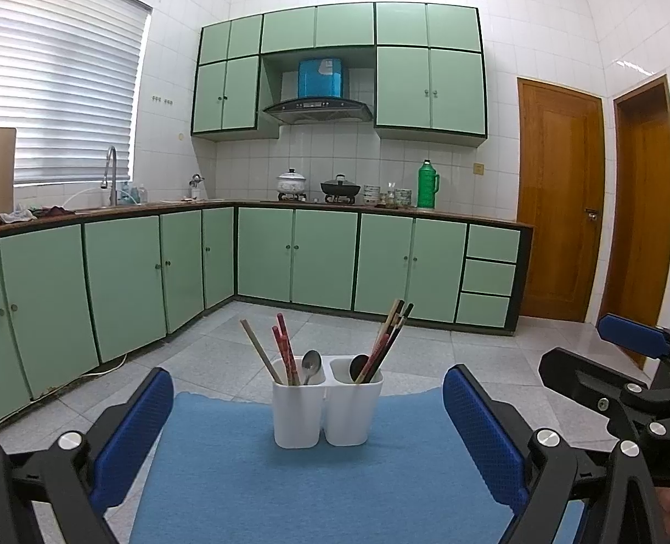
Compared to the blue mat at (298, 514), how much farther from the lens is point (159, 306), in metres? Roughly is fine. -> Roughly 1.4 m
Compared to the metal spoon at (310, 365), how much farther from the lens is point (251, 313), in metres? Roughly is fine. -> Roughly 1.9 m
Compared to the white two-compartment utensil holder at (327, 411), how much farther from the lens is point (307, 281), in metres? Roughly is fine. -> Roughly 2.0 m
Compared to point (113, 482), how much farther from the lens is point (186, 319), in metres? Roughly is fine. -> Roughly 1.9 m
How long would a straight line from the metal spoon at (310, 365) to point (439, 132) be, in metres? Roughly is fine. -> Roughly 2.1 m
